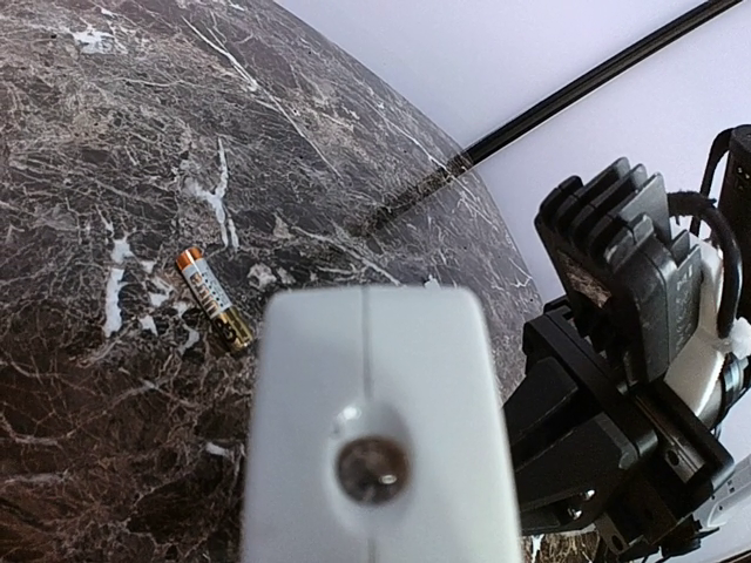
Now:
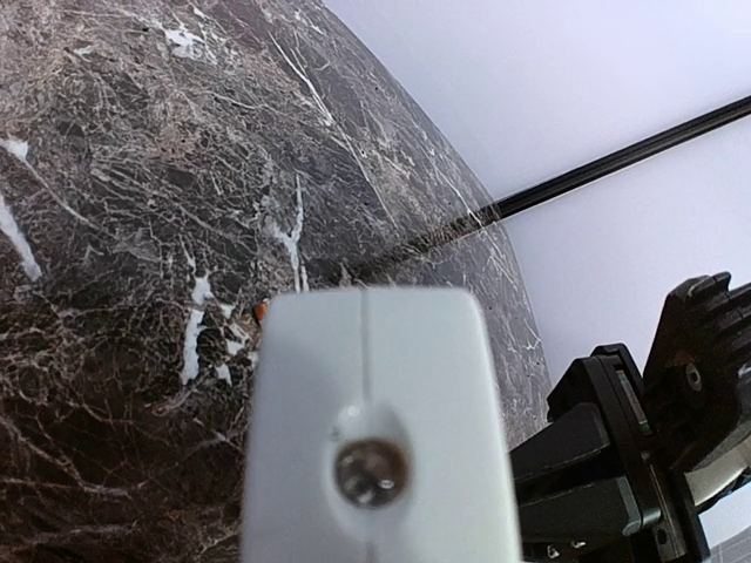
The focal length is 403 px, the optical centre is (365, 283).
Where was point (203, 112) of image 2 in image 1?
[115, 96]
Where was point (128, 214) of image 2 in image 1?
[45, 193]
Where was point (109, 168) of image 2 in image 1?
[26, 158]
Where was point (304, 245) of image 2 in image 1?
[230, 200]
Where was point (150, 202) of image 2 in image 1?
[66, 180]
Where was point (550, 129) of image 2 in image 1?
[504, 66]
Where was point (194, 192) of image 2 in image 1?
[109, 167]
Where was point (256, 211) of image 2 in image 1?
[175, 175]
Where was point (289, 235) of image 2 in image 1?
[212, 192]
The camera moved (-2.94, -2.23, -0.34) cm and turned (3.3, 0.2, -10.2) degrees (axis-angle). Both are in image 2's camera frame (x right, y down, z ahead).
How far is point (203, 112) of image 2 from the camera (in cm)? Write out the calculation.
In image 1: (115, 96)
Lens distortion: too large to triangulate
Estimated depth ≈ 15.9 cm
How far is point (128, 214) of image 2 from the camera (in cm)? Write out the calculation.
In image 1: (45, 193)
Lens distortion: too large to triangulate
Estimated depth ≈ 11.4 cm
